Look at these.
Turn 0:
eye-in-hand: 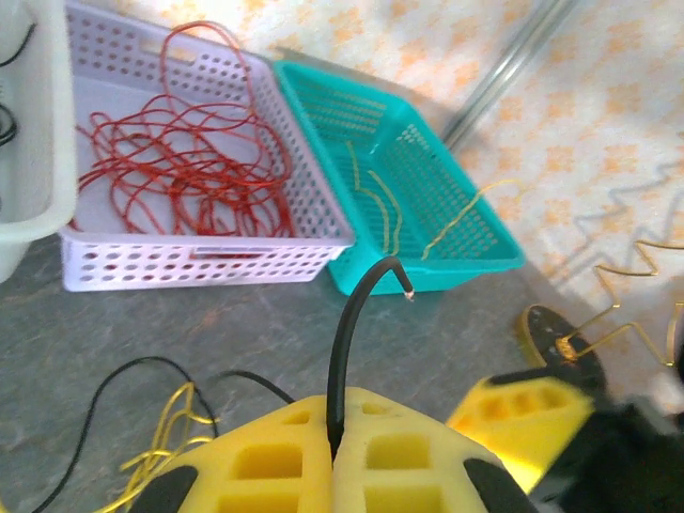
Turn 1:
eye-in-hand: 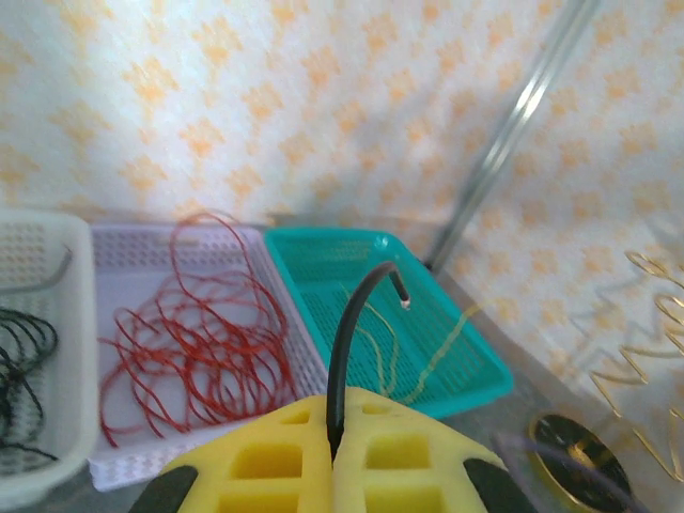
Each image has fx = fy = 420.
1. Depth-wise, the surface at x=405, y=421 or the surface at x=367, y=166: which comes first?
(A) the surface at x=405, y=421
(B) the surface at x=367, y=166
(A)
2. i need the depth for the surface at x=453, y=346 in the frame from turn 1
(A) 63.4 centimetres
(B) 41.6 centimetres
(A)
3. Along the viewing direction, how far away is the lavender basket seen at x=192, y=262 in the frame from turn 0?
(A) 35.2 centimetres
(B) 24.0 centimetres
(A)
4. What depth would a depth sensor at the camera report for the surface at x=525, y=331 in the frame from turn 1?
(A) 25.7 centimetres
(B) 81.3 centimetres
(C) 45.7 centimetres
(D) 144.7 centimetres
(B)
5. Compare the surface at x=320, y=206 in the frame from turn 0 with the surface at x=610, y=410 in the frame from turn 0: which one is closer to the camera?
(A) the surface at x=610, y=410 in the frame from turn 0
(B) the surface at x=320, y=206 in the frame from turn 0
(A)
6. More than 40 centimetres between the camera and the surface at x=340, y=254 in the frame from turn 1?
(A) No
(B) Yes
(B)
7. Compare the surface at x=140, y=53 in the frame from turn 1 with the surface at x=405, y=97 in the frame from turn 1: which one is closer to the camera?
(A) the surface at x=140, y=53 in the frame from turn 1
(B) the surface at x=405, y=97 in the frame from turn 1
(A)
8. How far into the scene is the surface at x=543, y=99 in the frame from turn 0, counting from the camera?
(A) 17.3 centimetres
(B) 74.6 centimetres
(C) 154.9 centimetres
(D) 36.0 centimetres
(B)
